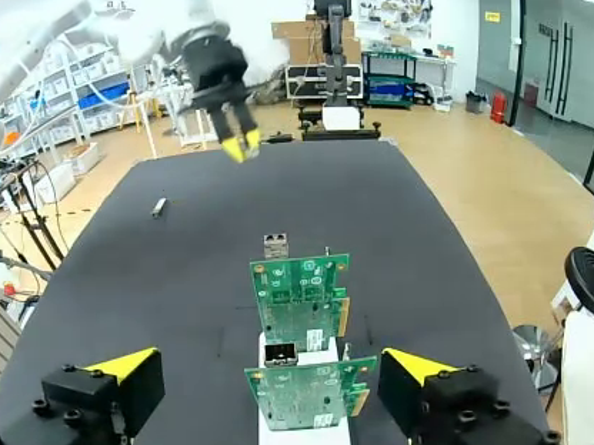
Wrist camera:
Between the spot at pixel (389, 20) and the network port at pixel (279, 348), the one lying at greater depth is the spot at pixel (389, 20).
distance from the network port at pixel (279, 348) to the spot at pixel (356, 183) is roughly 18.1 inches
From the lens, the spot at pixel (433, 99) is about 137.6 inches away.
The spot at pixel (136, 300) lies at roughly 13.9 inches from the camera.
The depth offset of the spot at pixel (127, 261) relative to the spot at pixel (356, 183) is -5.6 inches.
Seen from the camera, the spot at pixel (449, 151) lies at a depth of 98.0 inches.
